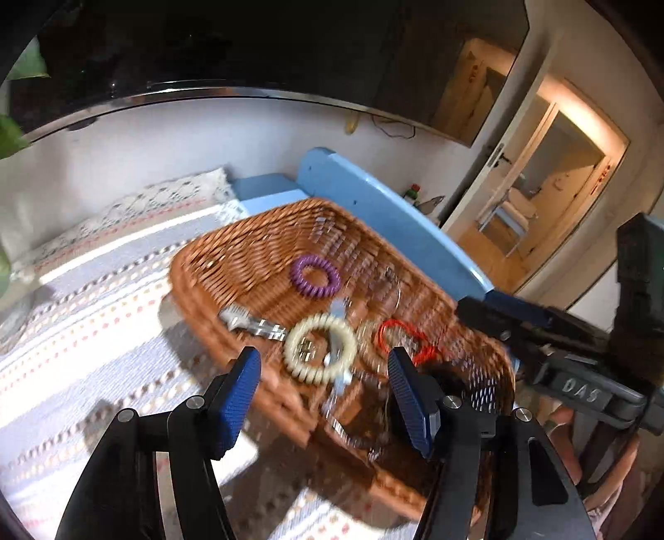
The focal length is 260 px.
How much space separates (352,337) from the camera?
0.193 meters

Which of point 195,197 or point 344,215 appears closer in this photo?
point 344,215

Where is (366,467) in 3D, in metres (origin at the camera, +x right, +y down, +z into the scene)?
(0.022, 0.100, 0.113)

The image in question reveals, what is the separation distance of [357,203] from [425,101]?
0.224m

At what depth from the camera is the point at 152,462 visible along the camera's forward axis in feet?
0.178

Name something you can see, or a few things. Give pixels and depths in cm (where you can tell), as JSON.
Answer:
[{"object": "striped cloth", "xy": [83, 332]}, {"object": "silver key", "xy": [248, 323], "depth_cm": 19.1}, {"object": "brown wicker basket", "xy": [216, 266], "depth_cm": 18.5}, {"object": "cream bead bracelet", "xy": [319, 348]}, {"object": "purple coil bracelet", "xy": [315, 276]}]

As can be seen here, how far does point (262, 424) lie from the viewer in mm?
169

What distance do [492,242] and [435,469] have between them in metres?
3.017

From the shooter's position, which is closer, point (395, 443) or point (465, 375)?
point (395, 443)

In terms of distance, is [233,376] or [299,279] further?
[299,279]

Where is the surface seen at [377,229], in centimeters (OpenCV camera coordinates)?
(6.7, -7.1, 32.7)

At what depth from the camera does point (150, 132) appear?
199 mm

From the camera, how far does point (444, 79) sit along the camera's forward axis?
0.293 m

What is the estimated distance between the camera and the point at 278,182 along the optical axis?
383 mm

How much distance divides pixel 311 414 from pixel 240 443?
0.249ft

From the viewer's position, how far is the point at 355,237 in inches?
10.32

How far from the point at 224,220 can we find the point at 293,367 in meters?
0.199

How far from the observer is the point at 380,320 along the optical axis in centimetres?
25.6
